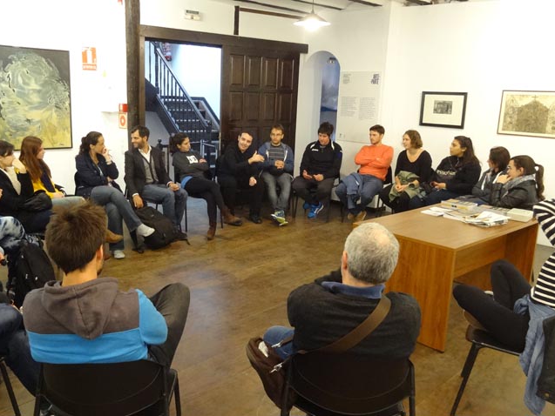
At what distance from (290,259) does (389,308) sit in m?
3.20

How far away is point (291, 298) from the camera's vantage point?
186cm

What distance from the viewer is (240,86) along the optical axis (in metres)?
6.97

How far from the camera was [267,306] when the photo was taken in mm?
3801

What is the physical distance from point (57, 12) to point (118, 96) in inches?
42.1

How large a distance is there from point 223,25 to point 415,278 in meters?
4.65

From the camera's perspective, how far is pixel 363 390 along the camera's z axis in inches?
69.9

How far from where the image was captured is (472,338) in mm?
2536

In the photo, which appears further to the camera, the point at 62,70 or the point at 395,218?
the point at 62,70

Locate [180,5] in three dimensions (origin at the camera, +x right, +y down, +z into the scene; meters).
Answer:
(-1.18, -2.47, 6.11)

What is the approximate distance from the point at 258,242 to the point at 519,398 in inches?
123

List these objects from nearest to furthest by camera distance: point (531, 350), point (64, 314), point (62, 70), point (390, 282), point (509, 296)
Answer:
1. point (64, 314)
2. point (531, 350)
3. point (509, 296)
4. point (390, 282)
5. point (62, 70)

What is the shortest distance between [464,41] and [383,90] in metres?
1.11

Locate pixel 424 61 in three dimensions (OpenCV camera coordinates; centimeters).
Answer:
(189, -189, 666)

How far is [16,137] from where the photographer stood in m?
5.08

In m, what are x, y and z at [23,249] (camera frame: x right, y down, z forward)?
(-1.52, 0.25, 2.93)

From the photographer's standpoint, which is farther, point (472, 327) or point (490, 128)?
point (490, 128)

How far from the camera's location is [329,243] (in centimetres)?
558

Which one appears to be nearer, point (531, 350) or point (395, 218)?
point (531, 350)

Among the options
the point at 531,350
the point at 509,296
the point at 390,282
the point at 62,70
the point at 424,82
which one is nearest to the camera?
the point at 531,350

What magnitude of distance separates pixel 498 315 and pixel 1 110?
4791 millimetres

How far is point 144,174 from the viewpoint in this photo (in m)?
5.32

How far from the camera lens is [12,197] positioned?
381 centimetres
